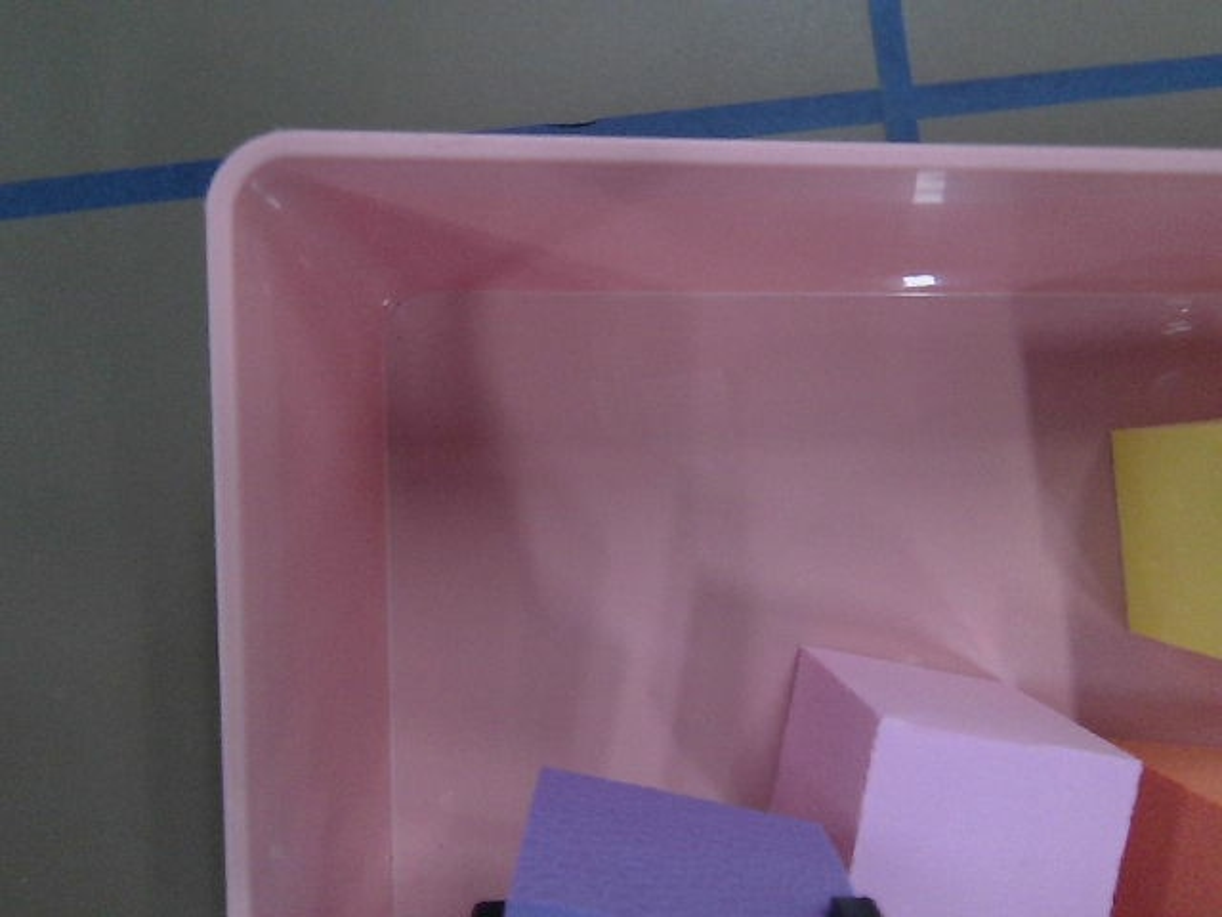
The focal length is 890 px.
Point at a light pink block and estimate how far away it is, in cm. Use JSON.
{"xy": [965, 801], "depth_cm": 19.3}
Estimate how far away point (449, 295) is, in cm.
24.3
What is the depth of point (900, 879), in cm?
19.3
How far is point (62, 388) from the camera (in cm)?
24.0
